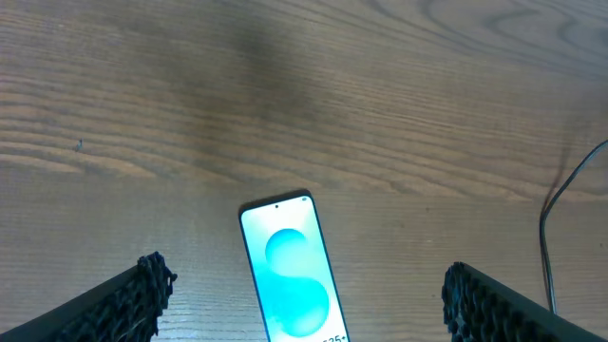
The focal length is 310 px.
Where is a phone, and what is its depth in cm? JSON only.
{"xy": [298, 299], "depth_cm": 29.2}
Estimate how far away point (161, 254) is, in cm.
27.5
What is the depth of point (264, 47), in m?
0.333
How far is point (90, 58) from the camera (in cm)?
28.5
